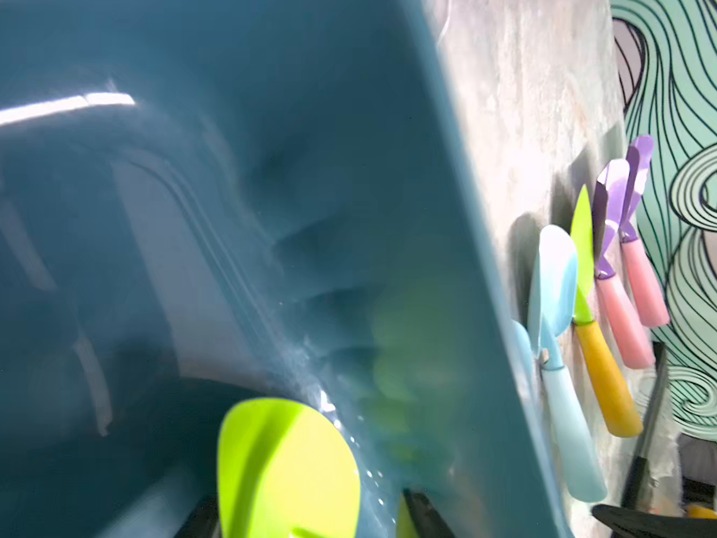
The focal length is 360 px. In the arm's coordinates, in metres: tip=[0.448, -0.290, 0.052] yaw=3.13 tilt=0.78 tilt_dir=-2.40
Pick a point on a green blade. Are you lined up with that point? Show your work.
Green blade: at (288, 478)
Where the gripper would land if lowered vertically: (284, 486)
Offset right in the picture ≈ 0.003 m
Offset up in the picture ≈ 0.001 m
Picture right, in the arm's axes = (cos(yaw), sin(yaw)) = (cos(3.13), sin(3.13)) = (-1.000, 0.012)
Picture up, in the arm's axes = (-sin(yaw), cos(yaw)) = (-0.012, -1.000)
Move = offset right × picture right + offset up × picture up = 0.003 × (-1.000, 0.012) + 0.001 × (-0.012, -1.000) = (-0.003, -0.001) m
New position = tip + move = (0.448, -0.290) + (-0.003, -0.001) = (0.445, -0.291) m
Length of the move = √((-0.003)² + (-0.001)²) = 0.003 m
Lined up (within 0.02 m)? 0.003 < 0.02, so yes
